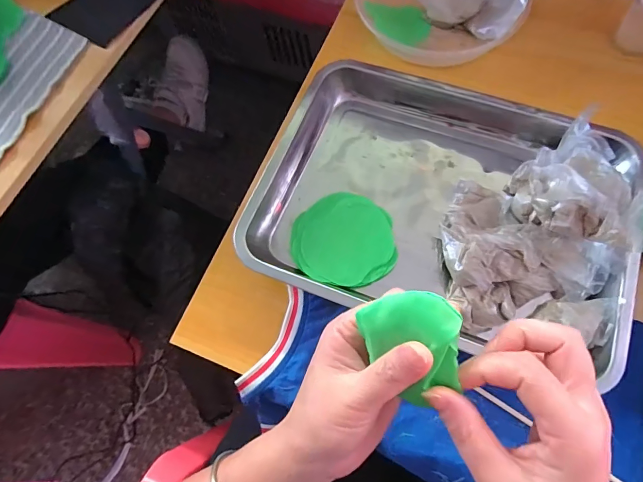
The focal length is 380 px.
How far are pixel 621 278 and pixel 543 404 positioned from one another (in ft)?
0.75

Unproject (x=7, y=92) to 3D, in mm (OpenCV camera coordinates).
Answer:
(-375, -178, 479)

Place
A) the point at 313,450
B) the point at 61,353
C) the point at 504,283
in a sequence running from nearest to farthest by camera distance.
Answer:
the point at 313,450, the point at 504,283, the point at 61,353

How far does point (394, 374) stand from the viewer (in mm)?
188

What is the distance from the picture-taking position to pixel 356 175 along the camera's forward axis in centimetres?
42.5

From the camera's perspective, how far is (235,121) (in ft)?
3.46

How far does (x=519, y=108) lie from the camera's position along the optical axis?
0.39 metres

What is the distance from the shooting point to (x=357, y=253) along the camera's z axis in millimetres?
380

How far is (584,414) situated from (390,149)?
328 millimetres

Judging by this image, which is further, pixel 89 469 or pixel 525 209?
pixel 89 469

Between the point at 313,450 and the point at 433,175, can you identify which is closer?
the point at 313,450

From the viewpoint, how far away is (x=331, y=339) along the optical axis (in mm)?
224

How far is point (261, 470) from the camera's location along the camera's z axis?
22.1 centimetres

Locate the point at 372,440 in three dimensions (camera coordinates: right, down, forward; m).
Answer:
(0.032, 0.123, 0.232)

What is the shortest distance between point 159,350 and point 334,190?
66.9 centimetres

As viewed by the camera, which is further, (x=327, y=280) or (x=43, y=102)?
(x=43, y=102)

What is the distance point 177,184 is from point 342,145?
0.70 metres

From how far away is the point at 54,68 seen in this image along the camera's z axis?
1.615ft

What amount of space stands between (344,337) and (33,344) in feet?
2.23

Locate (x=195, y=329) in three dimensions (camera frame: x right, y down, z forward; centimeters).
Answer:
(-12.6, 8.9, 39.2)

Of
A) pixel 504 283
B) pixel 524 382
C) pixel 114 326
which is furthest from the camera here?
pixel 114 326

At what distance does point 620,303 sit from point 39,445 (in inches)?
44.66

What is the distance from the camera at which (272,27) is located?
972 mm
